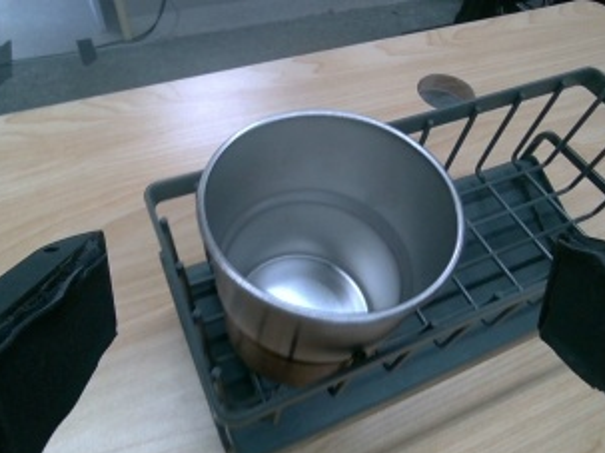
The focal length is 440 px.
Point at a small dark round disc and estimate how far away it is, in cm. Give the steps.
Position in the image: (446, 90)
Opposite edges: (418, 91), (474, 91)
Size in pixels = 474 - 418 = 56 px
Actual size ≈ 4.8 cm
Distance from the camera = focal length * actual size / size in pixels = 440 * 4.8 / 56 = 37.7 cm
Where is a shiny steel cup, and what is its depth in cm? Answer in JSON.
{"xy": [328, 228], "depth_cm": 18.1}
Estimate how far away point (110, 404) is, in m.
0.22
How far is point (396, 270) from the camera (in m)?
0.17
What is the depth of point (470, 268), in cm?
23.7
